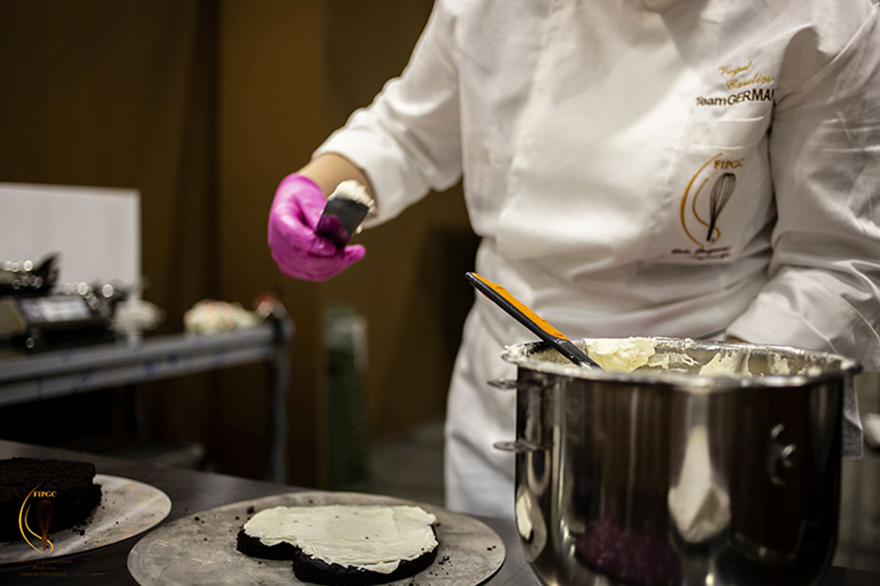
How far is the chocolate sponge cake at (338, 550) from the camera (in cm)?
73.2
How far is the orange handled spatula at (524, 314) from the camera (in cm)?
67.0
